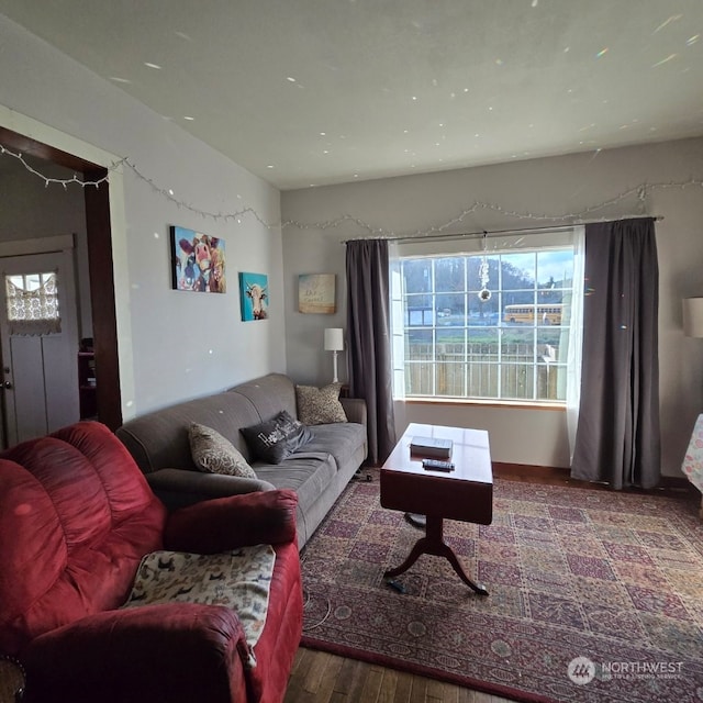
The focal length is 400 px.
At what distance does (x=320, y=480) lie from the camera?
2412mm

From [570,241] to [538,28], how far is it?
1.84 meters

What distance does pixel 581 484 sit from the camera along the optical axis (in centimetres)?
320

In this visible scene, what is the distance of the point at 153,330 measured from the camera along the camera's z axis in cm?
240

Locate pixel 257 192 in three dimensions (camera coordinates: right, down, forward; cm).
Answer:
(-84, -142, 353)

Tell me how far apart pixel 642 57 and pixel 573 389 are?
7.28 feet

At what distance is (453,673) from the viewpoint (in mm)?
1545

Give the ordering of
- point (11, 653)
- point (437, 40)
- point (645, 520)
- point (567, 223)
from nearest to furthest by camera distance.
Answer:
point (11, 653)
point (437, 40)
point (645, 520)
point (567, 223)

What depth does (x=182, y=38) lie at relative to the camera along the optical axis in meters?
1.73

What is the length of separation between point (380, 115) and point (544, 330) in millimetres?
2181

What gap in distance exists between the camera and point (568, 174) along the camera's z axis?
10.4 ft

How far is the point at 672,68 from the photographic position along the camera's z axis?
2023 mm

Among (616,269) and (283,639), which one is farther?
(616,269)

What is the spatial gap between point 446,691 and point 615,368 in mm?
2544

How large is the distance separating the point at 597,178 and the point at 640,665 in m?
3.12

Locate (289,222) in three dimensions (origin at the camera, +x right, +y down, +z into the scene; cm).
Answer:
(-61, -127, 388)

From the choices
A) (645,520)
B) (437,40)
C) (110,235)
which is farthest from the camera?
(645,520)

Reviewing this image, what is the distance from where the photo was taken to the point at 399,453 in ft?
7.61

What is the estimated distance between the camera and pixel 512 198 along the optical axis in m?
3.31

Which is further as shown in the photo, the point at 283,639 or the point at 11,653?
the point at 283,639

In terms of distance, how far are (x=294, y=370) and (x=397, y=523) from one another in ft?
6.23

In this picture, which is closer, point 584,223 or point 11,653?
point 11,653

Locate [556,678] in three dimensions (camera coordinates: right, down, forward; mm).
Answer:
(787, 1256, 1520)
